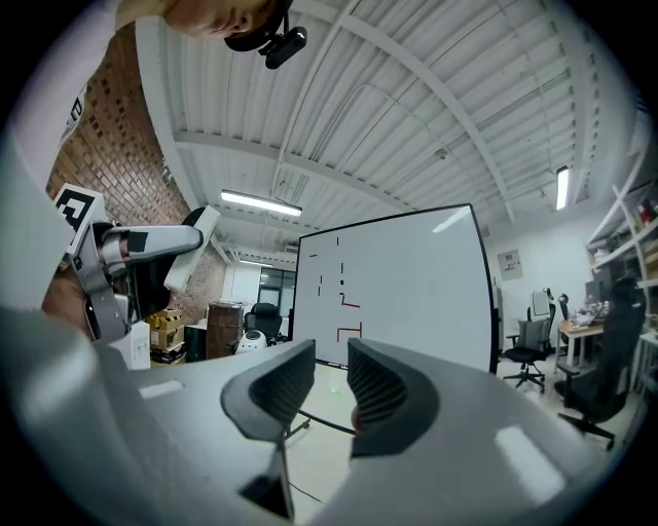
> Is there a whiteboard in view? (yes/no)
Yes
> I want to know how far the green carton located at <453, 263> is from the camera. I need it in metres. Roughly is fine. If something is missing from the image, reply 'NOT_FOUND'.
NOT_FOUND
